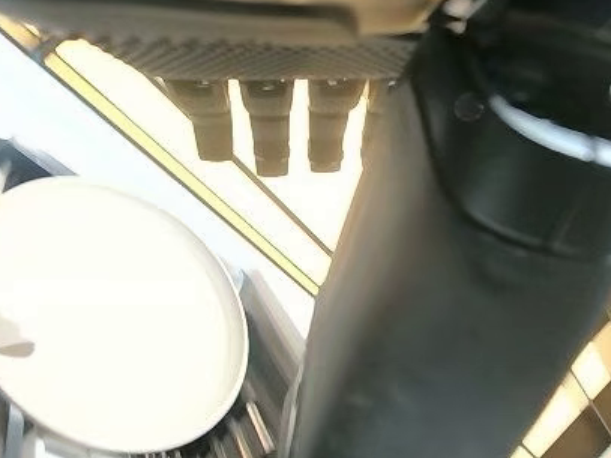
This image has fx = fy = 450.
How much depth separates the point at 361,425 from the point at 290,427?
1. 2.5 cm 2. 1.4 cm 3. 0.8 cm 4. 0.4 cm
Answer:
1
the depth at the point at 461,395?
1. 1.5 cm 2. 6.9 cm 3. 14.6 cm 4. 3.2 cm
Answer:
2
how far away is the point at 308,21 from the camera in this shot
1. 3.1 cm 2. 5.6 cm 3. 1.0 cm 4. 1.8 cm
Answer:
2
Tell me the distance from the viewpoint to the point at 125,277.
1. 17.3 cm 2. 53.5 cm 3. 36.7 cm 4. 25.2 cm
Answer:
3
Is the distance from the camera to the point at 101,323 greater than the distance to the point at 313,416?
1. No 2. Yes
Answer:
2
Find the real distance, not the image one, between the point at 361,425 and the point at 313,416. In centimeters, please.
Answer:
1.2 cm
